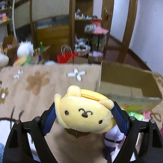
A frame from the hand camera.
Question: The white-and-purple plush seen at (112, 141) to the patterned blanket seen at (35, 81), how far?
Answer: 0.412 m

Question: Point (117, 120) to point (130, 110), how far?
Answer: 0.200 m

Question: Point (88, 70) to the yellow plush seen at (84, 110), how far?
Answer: 0.342 m

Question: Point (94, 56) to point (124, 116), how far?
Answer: 1.222 m

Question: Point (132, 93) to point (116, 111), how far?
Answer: 0.300 m

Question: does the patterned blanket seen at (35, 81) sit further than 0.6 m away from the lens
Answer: no

